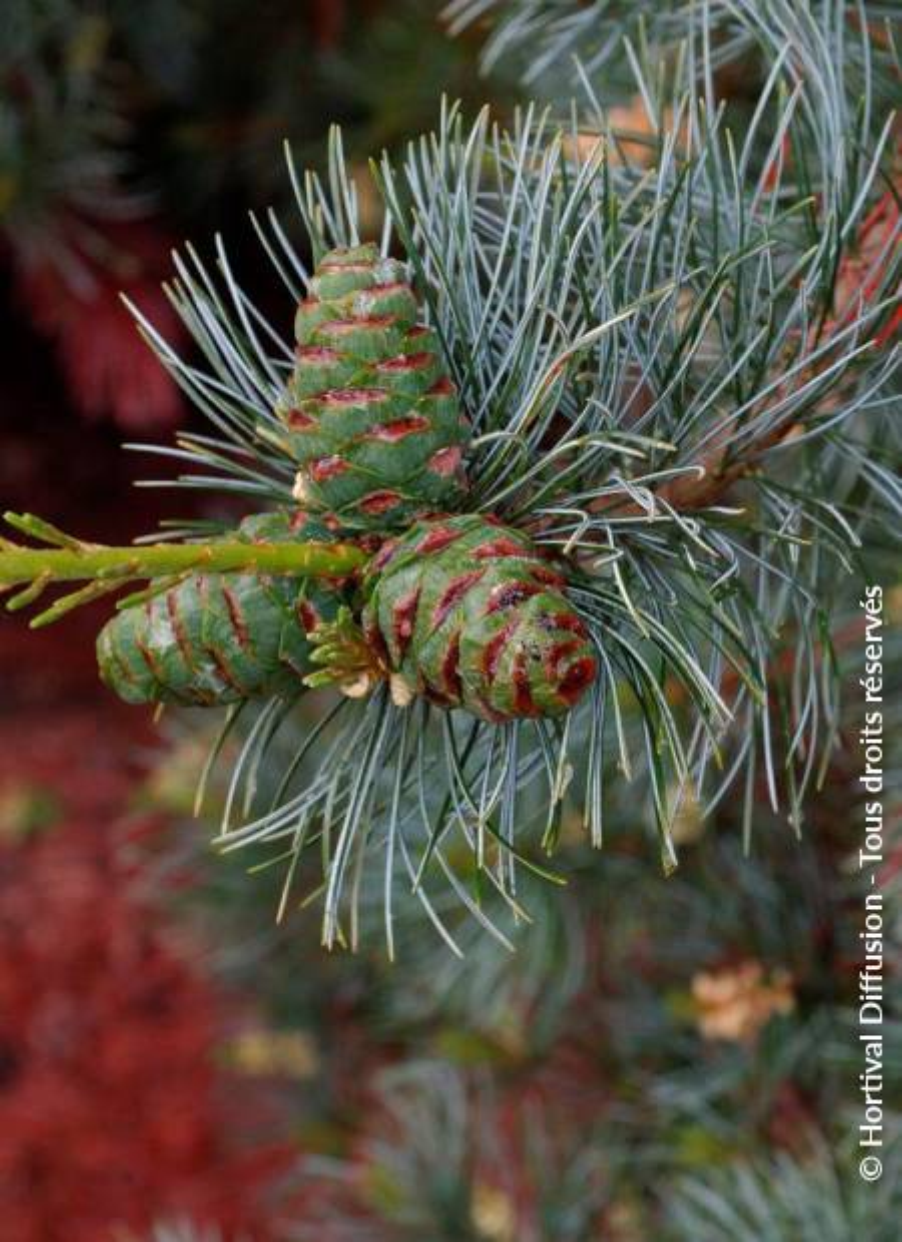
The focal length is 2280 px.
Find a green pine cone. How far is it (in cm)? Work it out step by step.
Pixel: (369, 401)
Edges: (347, 251), (389, 529)
Size in the image = √((389 − 347)² + (529 − 251)²) = 281 px
True size ≈ 5.0 cm
Distance = focal length × true size ÷ size in the image = 2280 × 5.0 ÷ 281 = 40.6 cm
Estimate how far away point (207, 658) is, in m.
0.402
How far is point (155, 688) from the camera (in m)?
0.409
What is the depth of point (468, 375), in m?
0.433
